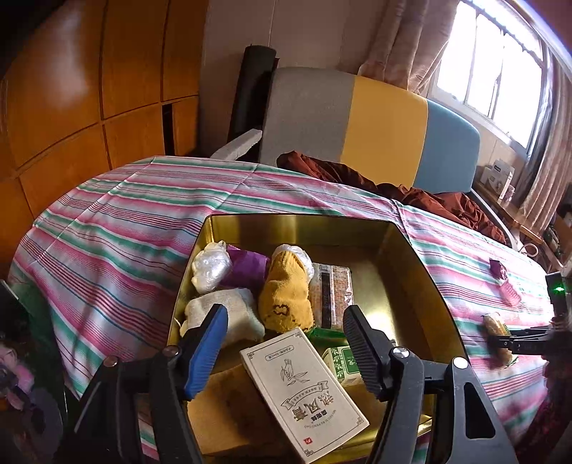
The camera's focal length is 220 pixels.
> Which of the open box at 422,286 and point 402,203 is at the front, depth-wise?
open box at 422,286
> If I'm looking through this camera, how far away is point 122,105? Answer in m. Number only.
0.532
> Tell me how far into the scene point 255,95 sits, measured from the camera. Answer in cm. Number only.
88.9
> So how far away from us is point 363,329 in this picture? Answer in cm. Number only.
9.2
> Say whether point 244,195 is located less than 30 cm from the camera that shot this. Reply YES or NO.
NO
